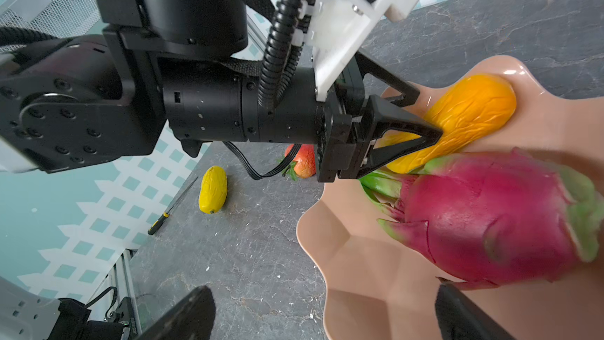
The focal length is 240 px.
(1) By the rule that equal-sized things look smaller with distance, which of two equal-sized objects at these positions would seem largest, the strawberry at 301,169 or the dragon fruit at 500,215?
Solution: The dragon fruit
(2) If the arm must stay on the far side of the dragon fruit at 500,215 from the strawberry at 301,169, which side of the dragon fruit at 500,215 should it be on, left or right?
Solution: Right
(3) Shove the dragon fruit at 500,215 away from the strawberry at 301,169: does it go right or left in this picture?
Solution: Right
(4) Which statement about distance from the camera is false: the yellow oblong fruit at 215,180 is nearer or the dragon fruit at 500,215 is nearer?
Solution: The yellow oblong fruit is nearer
